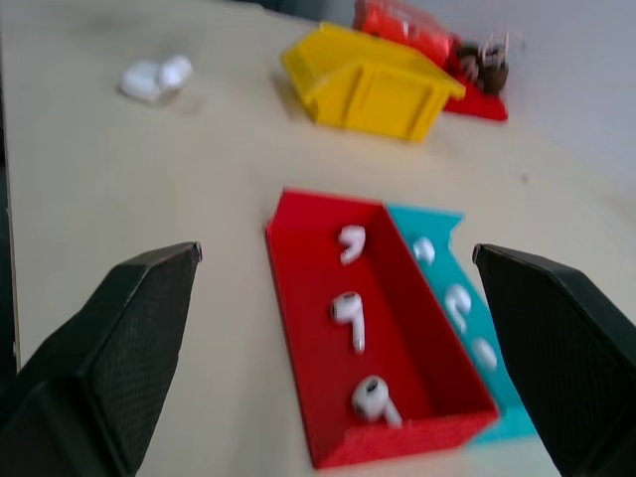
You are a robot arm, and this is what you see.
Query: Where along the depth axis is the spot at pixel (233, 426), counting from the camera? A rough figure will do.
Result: Roughly 7 in from the viewpoint.
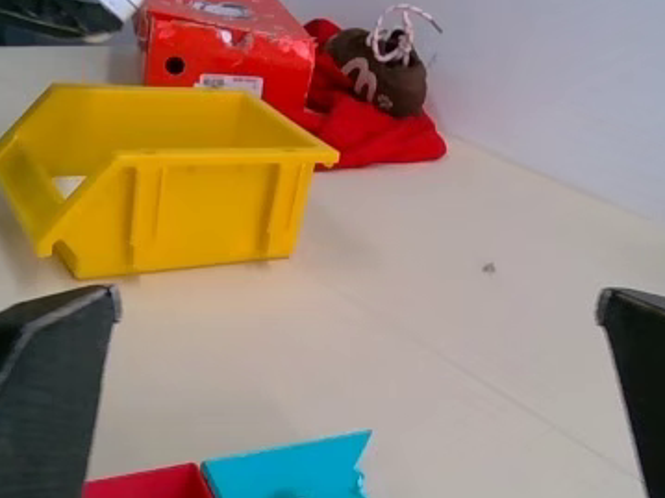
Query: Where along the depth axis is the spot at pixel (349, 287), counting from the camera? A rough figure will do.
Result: Roughly 20 in from the viewpoint.
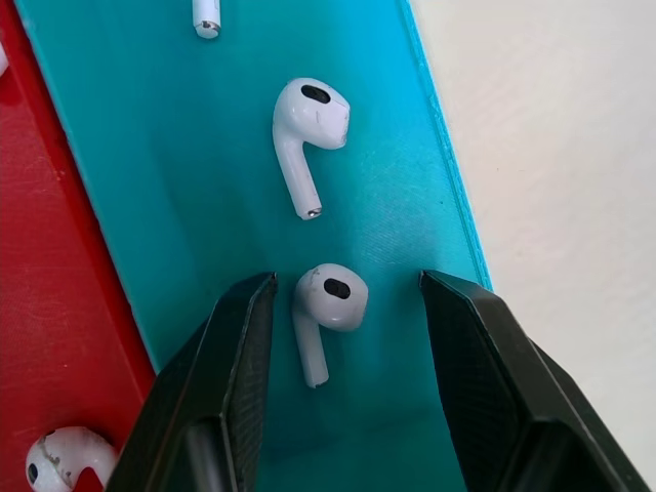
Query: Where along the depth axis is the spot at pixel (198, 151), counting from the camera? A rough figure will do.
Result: Roughly 4 in from the viewpoint.
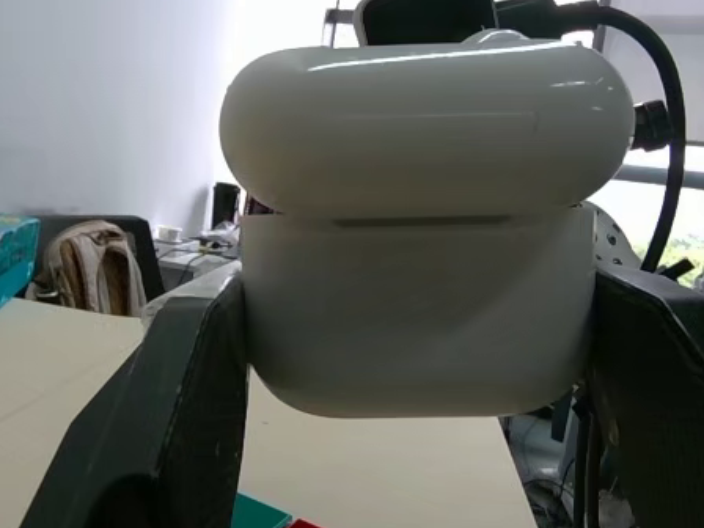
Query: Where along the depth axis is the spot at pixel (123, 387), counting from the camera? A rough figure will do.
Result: Roughly 3 in from the viewpoint.
